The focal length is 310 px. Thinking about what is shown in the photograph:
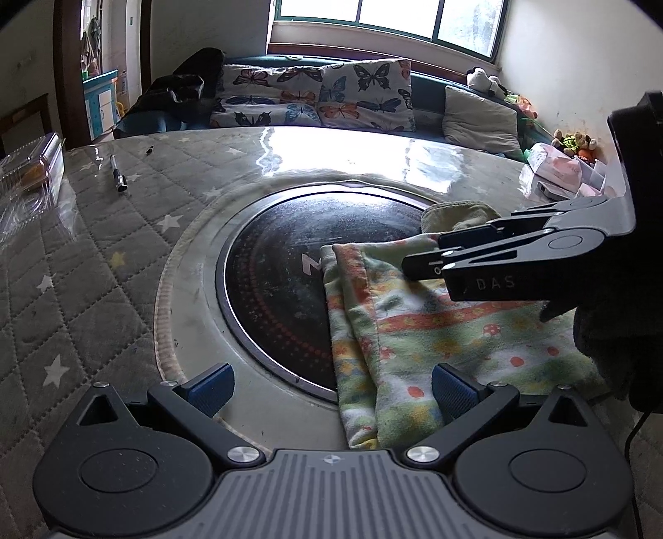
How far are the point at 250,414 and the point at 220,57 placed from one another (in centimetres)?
188.9

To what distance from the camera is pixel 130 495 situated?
40 mm

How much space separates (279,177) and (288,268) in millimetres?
149

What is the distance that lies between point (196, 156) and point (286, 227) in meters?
0.207

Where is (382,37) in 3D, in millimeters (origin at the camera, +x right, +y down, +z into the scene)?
(397, -2091, 1870)

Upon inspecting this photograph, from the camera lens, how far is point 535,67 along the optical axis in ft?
5.308

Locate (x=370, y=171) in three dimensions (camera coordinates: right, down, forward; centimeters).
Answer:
(4.6, -15.0, 36.2)

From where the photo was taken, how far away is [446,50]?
1.955 metres

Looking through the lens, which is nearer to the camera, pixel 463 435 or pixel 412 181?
pixel 463 435

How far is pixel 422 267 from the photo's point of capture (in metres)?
0.199

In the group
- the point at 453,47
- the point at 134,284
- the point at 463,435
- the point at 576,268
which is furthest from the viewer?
the point at 453,47

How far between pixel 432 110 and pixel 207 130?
179.6cm

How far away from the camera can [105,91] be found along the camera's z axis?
1997 millimetres

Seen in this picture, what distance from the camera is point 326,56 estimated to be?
167.7cm

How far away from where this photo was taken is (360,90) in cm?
150.8

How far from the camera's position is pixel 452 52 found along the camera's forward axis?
1966mm

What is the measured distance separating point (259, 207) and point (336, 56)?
210.7 cm

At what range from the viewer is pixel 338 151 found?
15.69 inches

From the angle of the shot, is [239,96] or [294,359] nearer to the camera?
[294,359]

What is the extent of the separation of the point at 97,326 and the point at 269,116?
1550 mm

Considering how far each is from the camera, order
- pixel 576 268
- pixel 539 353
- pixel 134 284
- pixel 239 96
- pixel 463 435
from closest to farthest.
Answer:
pixel 463 435 → pixel 576 268 → pixel 539 353 → pixel 134 284 → pixel 239 96

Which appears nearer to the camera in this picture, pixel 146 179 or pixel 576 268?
pixel 576 268

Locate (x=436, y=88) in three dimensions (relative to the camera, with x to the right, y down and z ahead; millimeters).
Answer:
(672, -1330, 1616)
